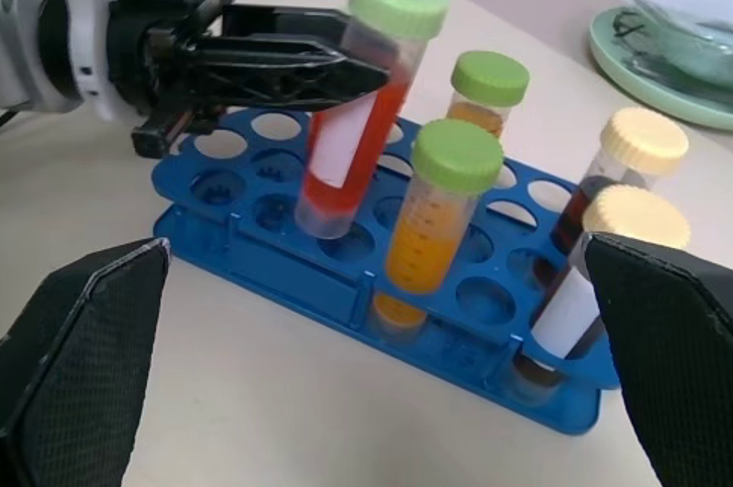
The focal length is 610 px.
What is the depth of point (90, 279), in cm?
7.4
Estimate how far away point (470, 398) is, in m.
0.281
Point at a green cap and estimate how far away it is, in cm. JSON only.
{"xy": [458, 156], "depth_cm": 22.3}
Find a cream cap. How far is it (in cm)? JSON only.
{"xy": [639, 136], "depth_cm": 25.2}
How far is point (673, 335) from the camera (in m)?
0.077
